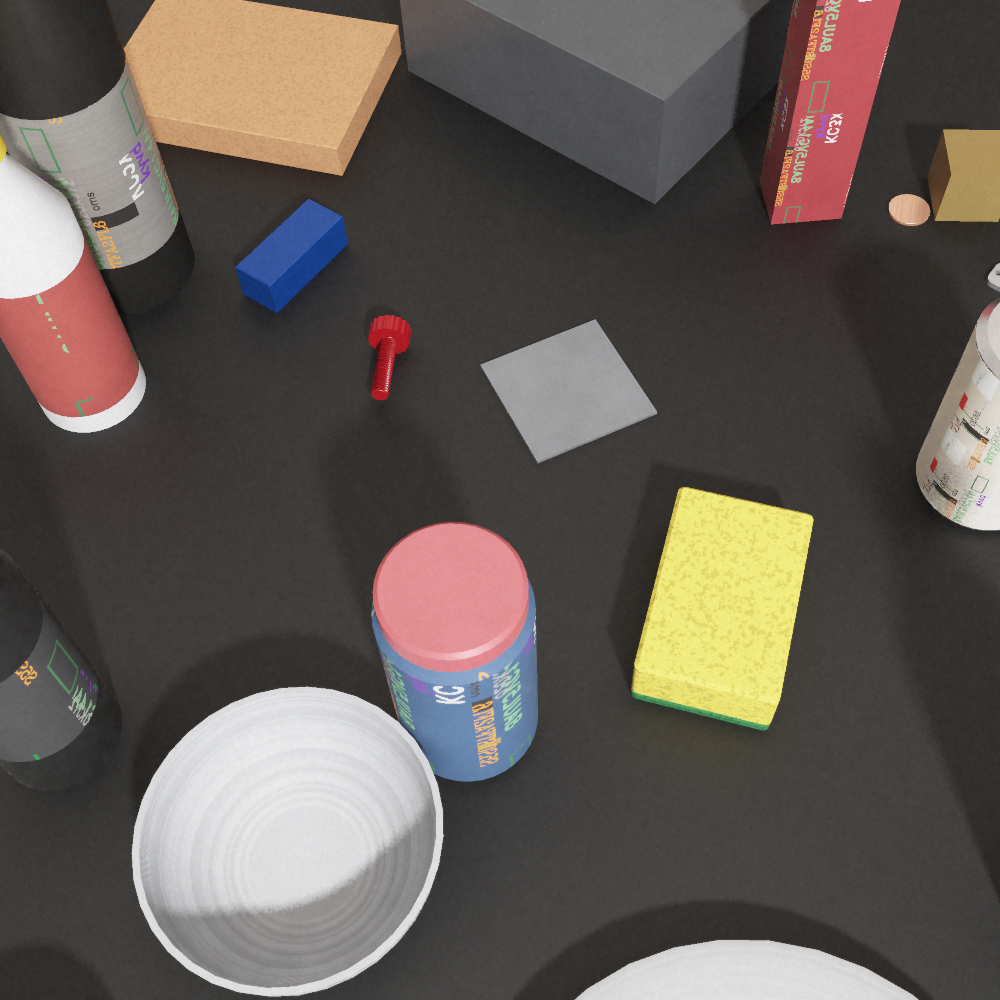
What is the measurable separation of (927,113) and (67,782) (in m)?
0.66

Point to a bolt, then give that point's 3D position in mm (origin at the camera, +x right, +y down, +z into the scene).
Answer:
[387,345], at (-64, -88, 725)

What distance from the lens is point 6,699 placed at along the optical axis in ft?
1.72

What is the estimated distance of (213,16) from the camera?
0.87 m

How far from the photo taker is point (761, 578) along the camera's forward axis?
61.6 cm

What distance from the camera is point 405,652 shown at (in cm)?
49.6

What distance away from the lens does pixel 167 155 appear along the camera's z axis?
83.5 centimetres

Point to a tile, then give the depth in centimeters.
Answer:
(567,390), 72.2 centimeters

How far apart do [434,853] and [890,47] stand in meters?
0.64

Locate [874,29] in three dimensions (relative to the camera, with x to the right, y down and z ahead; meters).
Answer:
(0.196, -0.246, 0.666)

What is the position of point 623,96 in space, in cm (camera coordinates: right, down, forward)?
(7.2, -23.7, 74.7)

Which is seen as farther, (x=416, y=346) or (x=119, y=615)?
(x=416, y=346)

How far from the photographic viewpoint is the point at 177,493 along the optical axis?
0.70 meters

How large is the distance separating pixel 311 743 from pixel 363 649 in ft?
0.21

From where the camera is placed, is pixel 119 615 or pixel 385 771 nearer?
pixel 385 771

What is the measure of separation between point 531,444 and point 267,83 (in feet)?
1.06

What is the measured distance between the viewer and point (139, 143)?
685 millimetres

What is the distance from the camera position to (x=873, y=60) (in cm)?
68.3

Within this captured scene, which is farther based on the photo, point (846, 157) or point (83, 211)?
point (846, 157)
